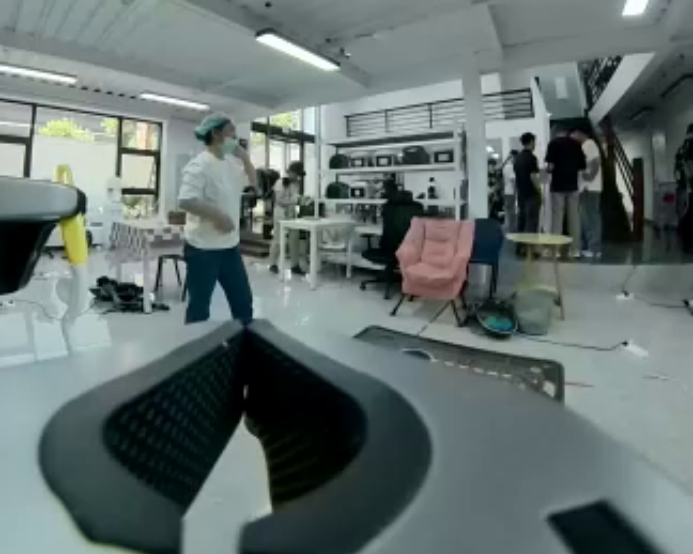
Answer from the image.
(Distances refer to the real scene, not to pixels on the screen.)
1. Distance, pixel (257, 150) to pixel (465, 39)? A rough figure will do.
13 ft
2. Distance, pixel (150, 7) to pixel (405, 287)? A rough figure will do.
12 ft
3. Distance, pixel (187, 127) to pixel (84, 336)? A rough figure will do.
14 ft
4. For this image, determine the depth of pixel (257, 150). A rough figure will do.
18 ft
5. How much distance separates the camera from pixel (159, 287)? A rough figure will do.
10 ft
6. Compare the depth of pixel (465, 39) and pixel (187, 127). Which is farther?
pixel (187, 127)
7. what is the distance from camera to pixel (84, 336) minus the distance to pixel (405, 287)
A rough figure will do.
-3 ft
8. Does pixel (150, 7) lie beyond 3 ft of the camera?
yes
